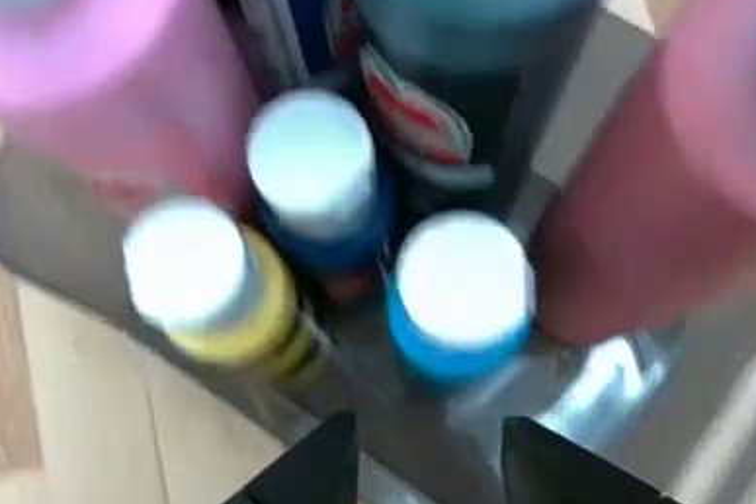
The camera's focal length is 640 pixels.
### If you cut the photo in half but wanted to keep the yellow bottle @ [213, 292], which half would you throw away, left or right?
right

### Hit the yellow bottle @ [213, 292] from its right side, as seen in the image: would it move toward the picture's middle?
no

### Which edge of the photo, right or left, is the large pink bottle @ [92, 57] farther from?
right

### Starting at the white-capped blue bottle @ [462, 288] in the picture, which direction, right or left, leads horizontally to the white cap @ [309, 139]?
left

